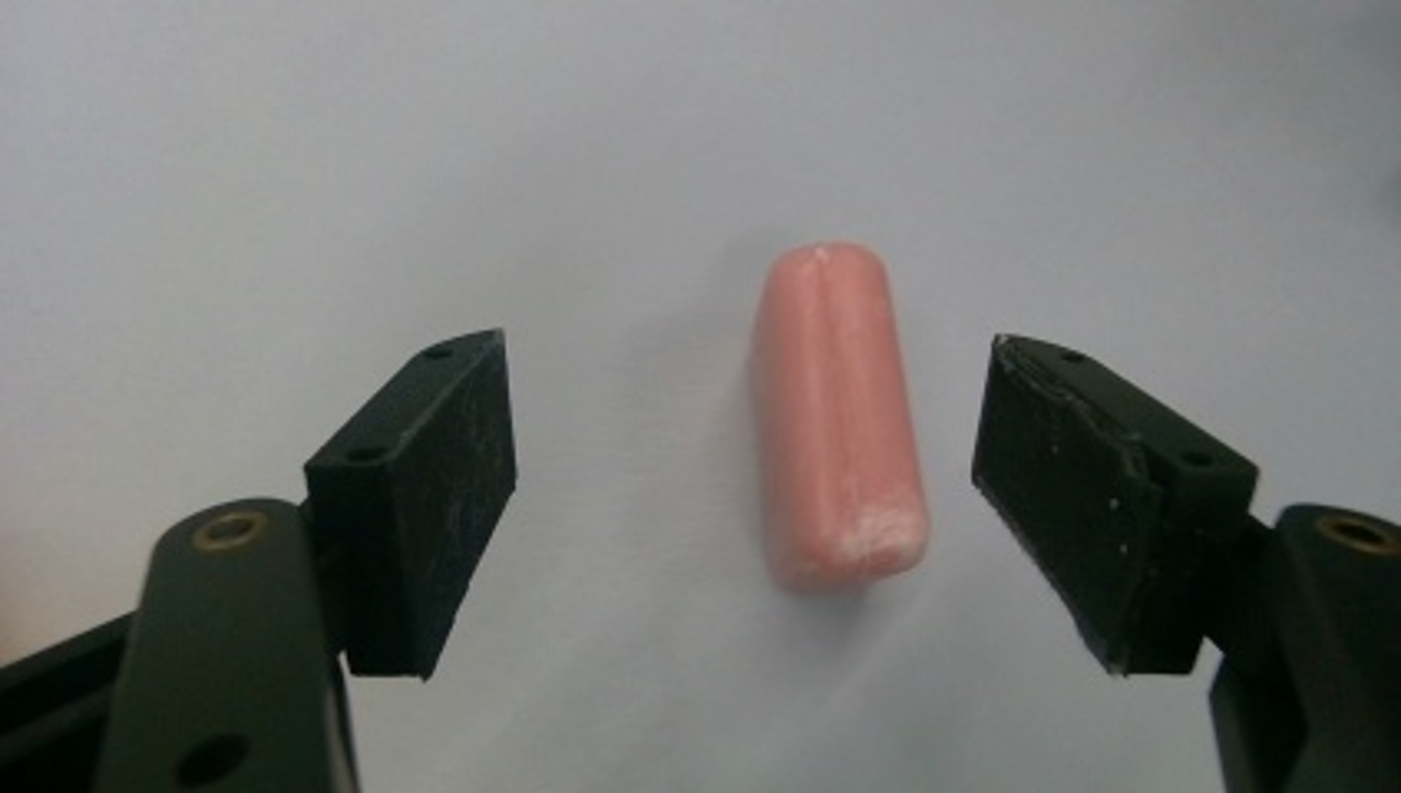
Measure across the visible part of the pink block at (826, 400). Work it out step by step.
Real size ≈ 7.7 cm
Edges: (801, 250), (857, 585)
Apparent size = sqrt((857 - 801)^2 + (585 - 250)^2) = 340 px
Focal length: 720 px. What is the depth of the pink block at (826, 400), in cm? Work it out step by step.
Depth = focal length * real size / apparent size = 720 * 7.7 / 340 = 16.3 cm
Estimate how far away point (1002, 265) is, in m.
0.23
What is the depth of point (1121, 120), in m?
0.25
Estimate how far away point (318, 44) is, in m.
0.25
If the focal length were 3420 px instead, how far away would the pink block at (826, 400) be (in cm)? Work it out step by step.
Depth = focal length * real size / apparent size = 3420 * 7.7 / 340 = 77.5 cm
